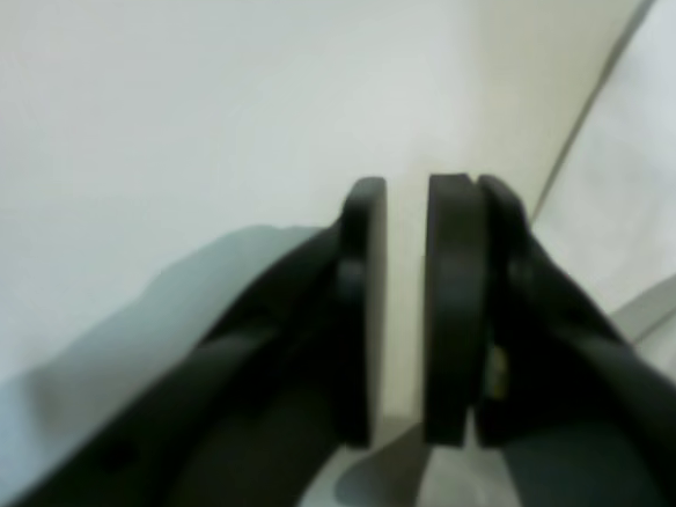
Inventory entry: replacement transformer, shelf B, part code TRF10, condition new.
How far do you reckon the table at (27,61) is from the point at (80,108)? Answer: 1.4 cm
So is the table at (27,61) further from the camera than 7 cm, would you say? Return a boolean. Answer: True
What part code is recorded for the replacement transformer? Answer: The recorded part code is TRF10.
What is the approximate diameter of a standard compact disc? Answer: About 12 centimetres
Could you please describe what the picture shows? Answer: The picture shows a blurry close view of two dark fingers above a pale surface, with soft grey shadows and a thin dark line towards the upper right.
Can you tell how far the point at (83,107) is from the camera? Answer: 14.8 cm
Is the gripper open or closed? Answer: The gripper is slightly open, with a narrow gap between its fingers.
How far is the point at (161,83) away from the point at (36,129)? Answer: 2.8 cm
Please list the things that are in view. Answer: Black gripper fingers, pale surface, shadows
